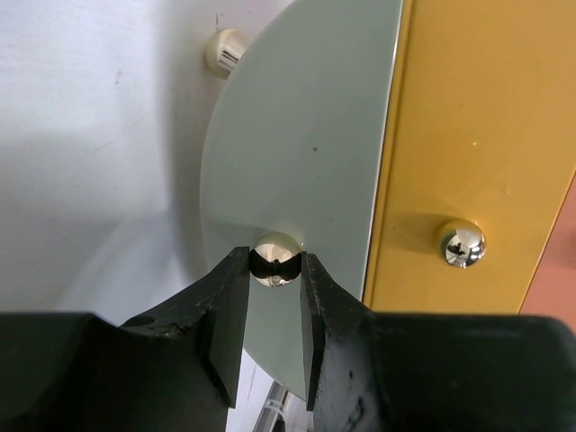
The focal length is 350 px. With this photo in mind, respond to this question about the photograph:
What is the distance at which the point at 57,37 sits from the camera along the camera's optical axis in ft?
0.344

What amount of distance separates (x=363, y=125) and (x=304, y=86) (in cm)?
2.5

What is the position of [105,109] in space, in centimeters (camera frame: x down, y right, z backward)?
(-4.0, -6.6, -12.7)

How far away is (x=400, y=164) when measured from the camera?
0.530 feet

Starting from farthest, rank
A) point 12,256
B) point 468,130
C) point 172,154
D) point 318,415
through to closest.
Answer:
point 172,154, point 468,130, point 12,256, point 318,415

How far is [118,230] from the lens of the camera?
0.460 feet

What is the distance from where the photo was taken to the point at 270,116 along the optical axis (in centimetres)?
13.2

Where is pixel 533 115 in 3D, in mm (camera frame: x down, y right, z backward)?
(-42, 100, -142)

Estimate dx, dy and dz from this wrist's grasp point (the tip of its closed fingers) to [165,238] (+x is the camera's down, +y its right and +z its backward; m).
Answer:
(-0.008, -0.054, -0.023)

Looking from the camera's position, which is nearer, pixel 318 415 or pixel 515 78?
pixel 318 415

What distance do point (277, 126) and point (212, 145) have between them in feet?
0.096

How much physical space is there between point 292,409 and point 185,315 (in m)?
0.529

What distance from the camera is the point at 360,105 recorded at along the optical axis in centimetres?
12.2

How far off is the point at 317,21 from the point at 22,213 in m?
0.108

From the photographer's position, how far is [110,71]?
0.415ft

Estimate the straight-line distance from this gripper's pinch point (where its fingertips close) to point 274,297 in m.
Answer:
0.027

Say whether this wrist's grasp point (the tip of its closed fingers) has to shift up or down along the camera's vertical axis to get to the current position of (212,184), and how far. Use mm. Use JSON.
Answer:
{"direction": "up", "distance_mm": 32}

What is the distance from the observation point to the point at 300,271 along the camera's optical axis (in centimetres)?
15.0

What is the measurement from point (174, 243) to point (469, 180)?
0.475ft

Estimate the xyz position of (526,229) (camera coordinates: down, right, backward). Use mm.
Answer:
(5, 110, -161)

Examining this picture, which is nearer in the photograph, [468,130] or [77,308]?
[77,308]

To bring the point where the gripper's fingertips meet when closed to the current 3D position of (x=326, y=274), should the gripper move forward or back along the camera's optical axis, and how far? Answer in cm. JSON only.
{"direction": "back", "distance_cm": 3.5}

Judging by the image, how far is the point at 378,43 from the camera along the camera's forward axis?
11.4 centimetres

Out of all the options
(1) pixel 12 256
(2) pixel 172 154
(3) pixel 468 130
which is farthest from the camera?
(2) pixel 172 154

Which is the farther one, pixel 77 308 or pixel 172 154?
pixel 172 154

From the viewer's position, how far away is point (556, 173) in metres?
0.149

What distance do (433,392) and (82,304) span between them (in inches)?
5.16
